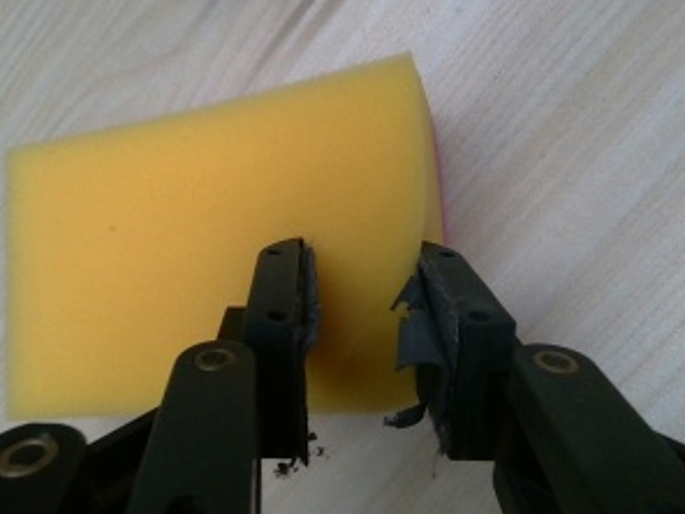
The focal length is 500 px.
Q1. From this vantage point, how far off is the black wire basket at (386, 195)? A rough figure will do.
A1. I don't see the black wire basket anywhere in the frame.

